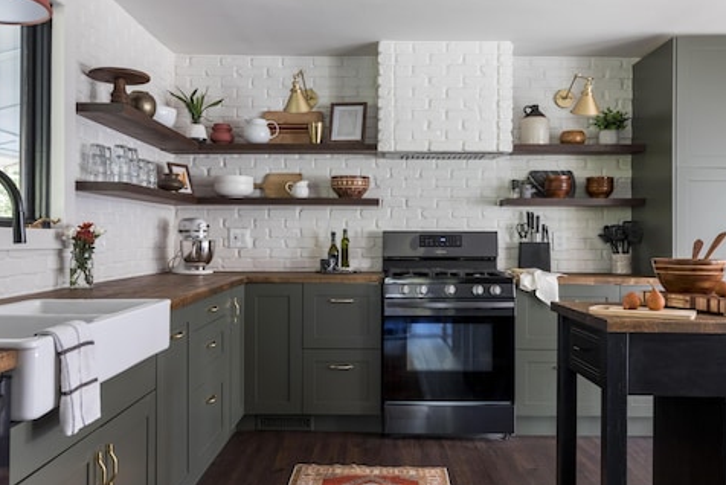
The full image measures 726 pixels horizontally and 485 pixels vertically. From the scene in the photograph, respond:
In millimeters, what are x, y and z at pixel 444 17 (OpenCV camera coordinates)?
(482, -1323, 3474)

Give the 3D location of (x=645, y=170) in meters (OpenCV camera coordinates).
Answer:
(1.90, -0.48, 3.92)

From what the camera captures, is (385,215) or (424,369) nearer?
(424,369)

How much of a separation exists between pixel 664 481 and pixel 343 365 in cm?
184

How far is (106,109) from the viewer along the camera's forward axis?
278 cm

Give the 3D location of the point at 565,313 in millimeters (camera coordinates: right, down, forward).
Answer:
(791, 277, 2295)

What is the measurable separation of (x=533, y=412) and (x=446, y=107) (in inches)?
78.9

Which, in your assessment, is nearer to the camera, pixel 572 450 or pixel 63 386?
pixel 63 386

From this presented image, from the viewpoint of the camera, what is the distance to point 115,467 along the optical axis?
1766 mm

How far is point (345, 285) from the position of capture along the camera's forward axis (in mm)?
3607

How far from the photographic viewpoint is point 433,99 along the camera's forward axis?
387cm

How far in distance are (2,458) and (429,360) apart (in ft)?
8.53

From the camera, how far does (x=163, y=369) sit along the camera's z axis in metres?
2.24

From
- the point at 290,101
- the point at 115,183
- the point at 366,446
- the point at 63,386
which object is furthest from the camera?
the point at 290,101

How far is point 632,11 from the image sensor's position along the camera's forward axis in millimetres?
3300

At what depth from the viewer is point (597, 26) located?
3.55 metres

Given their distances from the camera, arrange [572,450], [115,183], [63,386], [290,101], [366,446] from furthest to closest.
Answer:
[290,101]
[366,446]
[115,183]
[572,450]
[63,386]

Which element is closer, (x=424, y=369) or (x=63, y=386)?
(x=63, y=386)

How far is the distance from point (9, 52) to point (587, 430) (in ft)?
11.9

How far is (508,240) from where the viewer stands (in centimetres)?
415

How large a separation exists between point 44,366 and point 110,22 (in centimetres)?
252

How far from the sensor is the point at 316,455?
10.7ft

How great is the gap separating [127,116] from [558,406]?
236cm
